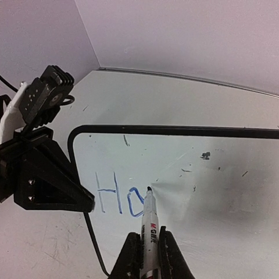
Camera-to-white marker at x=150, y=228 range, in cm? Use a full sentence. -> The distance between the camera and the white marker at x=150, y=228 comes out to 9.8 cm.
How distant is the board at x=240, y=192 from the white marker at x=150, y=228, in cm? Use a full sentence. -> A string stretched from the white marker at x=150, y=228 to the board at x=240, y=192 would measure 6.9 cm.
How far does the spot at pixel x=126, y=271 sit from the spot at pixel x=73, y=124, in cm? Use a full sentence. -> The straight-line distance between the spot at pixel x=73, y=124 and the spot at pixel x=126, y=271 is 50.6 cm.
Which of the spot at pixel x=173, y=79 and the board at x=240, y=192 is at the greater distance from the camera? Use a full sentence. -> Of the spot at pixel x=173, y=79 and the board at x=240, y=192, the more remote from the camera is the spot at pixel x=173, y=79.
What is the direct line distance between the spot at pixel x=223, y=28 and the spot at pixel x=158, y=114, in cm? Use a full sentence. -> Taking depth into account, the spot at pixel x=223, y=28 and the spot at pixel x=158, y=114 are 26.9 cm apart.
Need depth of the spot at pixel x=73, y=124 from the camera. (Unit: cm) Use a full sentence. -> The range from the camera to the spot at pixel x=73, y=124 is 52.6 cm.
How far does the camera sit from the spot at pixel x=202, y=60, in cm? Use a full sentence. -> The camera is separated from the spot at pixel x=202, y=60 by 50.7 cm.
